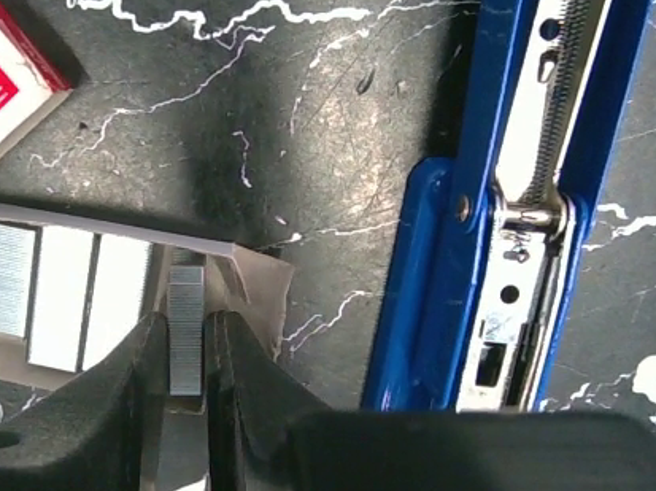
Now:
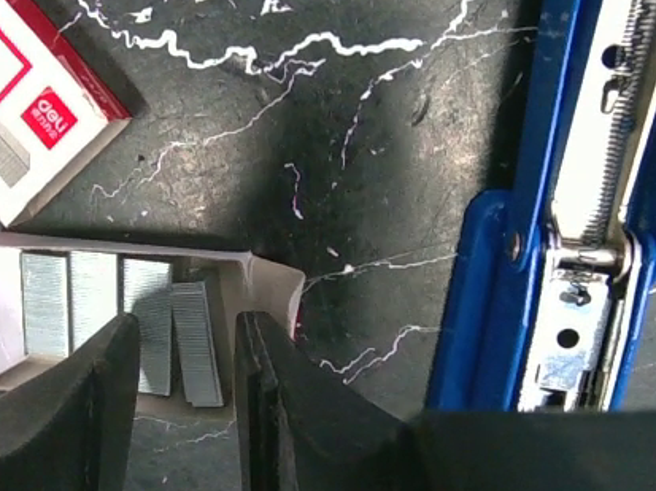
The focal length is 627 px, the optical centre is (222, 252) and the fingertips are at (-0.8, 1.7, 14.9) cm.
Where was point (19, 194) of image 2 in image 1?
out of view
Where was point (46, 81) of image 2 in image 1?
out of view
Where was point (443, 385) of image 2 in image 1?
[388, 346]
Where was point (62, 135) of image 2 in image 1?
[1, 106]
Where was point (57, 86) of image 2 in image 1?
out of view
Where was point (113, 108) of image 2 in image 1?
[54, 78]
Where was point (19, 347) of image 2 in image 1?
out of view
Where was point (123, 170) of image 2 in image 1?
[63, 139]
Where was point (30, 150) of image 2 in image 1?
out of view
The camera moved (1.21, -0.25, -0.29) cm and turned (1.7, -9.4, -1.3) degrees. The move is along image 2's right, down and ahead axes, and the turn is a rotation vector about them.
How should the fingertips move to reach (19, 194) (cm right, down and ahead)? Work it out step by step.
Same point in image 1: out of view, so can't triangulate
Depth by eye: about 14.1 cm
Right of the camera = (x - centre x) * depth / focal length = (19 - 222) * 14.1 / 627 = -4.6 cm
Down from the camera = (y - centre y) * depth / focal length = (194 - 252) * 14.1 / 627 = -1.3 cm
From the fingertips = (right, down, depth) - fingertips = (-4.6, -1.3, 14.1) - (-0.8, 1.7, 14.9) = (-3.8, -3.0, -0.8) cm
Is that point where the fingertips would close? no
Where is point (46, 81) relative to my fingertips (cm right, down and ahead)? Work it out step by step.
Same point in image 1: out of view, so can't triangulate
Depth by eye: about 13.3 cm
Right of the camera = (x - centre x) * depth / focal length = (46 - 222) * 13.3 / 627 = -3.7 cm
Down from the camera = (y - centre y) * depth / focal length = (81 - 252) * 13.3 / 627 = -3.6 cm
From the fingertips = (right, down, depth) - fingertips = (-3.7, -3.6, 13.3) - (-0.8, 1.7, 14.9) = (-2.9, -5.3, -1.6) cm
Is that point where the fingertips would close? no
